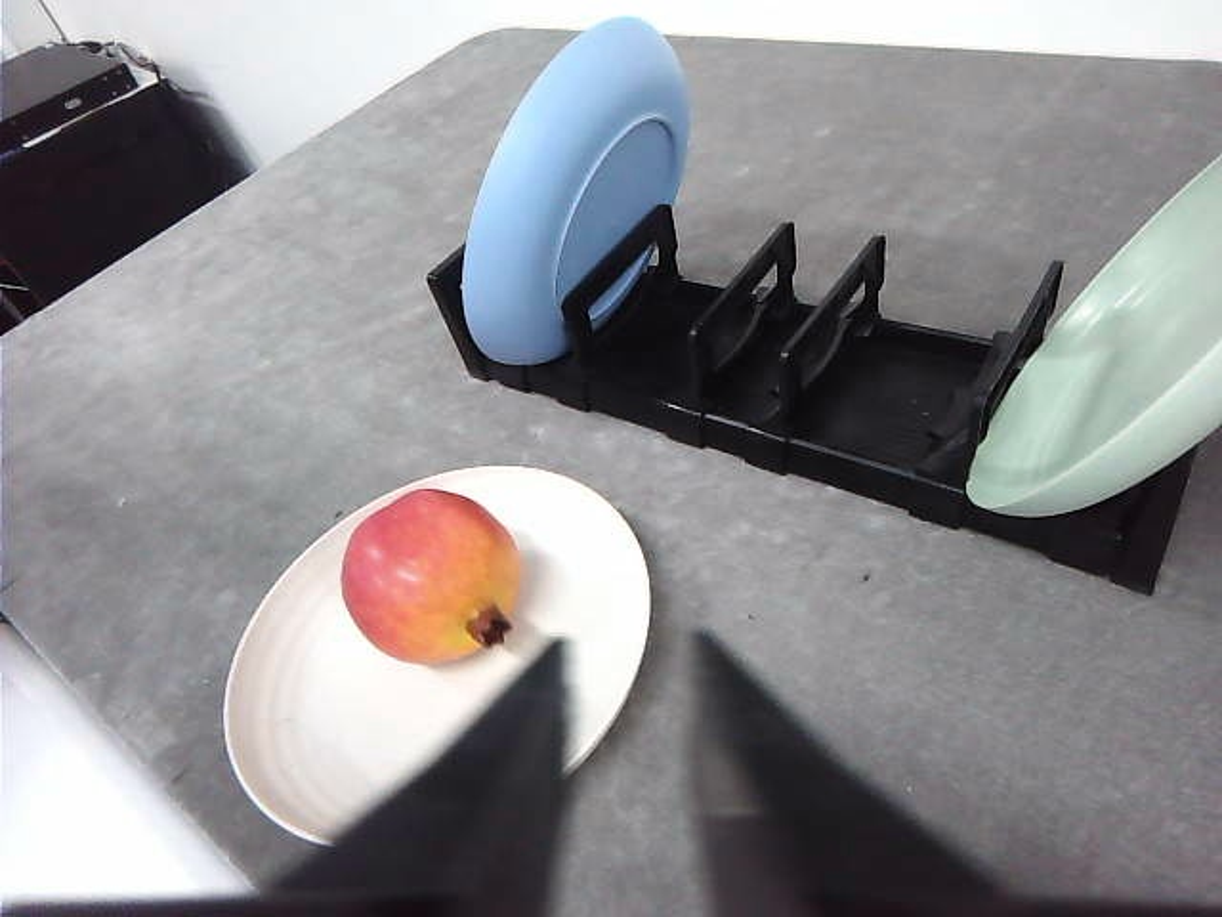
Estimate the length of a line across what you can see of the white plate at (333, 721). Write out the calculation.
Actual size ≈ 20.0 cm
Edges: (224, 705), (646, 579)
Apparent size = √((646 - 224)² + (705 - 579)²) = 440 px
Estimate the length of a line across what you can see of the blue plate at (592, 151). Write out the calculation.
Actual size ≈ 18.0 cm
Edges: (469, 327), (670, 48)
Apparent size = √((670 - 469)² + (327 - 48)²) = 344 px
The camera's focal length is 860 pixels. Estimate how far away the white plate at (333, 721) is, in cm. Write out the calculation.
Distance = focal length · actual size / apparent size = 860 · 20.0 / 440 = 39.1 cm
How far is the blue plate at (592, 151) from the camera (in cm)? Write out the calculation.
Distance = focal length · actual size / apparent size = 860 · 18.0 / 344 = 45.0 cm
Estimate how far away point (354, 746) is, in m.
0.39
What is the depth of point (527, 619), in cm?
41.8
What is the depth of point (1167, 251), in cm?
39.9
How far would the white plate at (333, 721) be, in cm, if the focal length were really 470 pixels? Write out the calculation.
Distance = focal length · actual size / apparent size = 470 · 20.0 / 440 = 21.4 cm
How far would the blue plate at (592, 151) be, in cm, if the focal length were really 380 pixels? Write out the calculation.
Distance = focal length · actual size / apparent size = 380 · 18.0 / 344 = 19.9 cm
